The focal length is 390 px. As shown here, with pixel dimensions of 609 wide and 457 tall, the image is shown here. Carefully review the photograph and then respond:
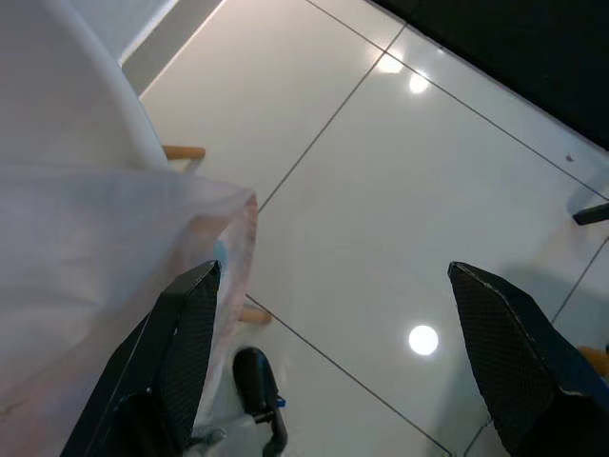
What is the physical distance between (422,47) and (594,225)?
20.74 inches

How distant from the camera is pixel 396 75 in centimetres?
83.7

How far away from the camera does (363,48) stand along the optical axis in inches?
33.26

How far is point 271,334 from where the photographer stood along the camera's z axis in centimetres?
74.2

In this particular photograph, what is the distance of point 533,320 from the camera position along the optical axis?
78 millimetres

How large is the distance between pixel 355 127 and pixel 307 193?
0.579 ft

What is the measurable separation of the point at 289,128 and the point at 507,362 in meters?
0.776

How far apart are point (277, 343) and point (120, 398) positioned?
2.306ft

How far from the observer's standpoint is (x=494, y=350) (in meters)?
0.086

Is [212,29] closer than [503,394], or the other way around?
[503,394]

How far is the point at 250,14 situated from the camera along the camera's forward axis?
0.854 m

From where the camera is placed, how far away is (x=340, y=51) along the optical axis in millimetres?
842

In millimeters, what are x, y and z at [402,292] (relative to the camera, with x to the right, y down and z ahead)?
(195, 137, 764)

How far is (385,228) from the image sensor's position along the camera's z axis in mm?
790

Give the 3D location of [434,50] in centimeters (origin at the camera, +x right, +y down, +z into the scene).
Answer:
(28.8, -38.3, 85.1)

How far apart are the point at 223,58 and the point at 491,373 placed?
879 millimetres

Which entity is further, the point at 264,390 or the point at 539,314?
the point at 264,390

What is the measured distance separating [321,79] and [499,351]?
0.822 meters

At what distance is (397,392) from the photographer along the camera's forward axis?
2.390ft

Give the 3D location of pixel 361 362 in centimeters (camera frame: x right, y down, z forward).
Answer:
(10.8, 26.6, 73.7)

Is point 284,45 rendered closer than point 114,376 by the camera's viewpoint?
No
